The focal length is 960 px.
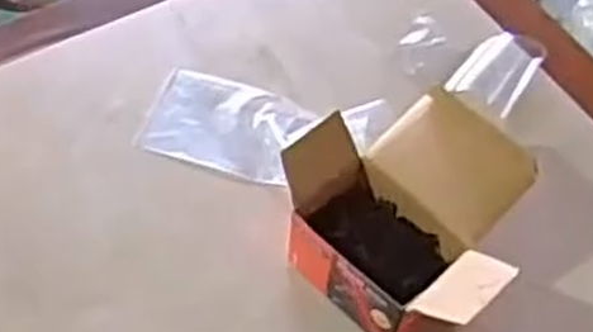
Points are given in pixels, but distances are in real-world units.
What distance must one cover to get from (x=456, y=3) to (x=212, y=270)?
0.404 metres

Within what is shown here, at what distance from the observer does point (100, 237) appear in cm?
86.6

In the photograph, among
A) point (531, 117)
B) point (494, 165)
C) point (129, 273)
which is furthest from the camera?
point (531, 117)

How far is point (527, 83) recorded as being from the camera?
0.968 m

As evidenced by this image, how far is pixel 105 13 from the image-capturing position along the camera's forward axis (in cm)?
102.6

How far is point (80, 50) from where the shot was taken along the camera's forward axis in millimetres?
943

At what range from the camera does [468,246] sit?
78.0 centimetres

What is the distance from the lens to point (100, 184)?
0.890 m

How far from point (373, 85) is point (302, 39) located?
0.321 feet

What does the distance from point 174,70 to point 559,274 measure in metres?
0.408

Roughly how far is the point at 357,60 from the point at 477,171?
0.271m

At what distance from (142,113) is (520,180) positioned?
0.366 meters

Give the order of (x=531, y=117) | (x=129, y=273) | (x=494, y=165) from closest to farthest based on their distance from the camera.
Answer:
(x=494, y=165) < (x=129, y=273) < (x=531, y=117)

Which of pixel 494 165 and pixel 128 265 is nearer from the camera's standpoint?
pixel 494 165

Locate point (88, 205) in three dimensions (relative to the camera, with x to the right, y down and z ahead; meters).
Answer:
(-0.192, 0.037, 0.878)

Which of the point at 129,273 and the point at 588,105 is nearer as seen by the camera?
the point at 129,273

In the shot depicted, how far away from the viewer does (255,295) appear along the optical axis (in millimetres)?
834

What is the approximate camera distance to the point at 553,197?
86.4 cm

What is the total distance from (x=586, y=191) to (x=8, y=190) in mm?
523

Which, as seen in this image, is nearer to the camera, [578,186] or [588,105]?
[578,186]

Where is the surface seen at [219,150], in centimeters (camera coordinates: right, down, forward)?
(-7.3, -1.5, 90.8)

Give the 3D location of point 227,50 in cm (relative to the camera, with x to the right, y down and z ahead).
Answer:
(-7.3, -12.2, 100.9)

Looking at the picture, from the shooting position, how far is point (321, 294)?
0.824m
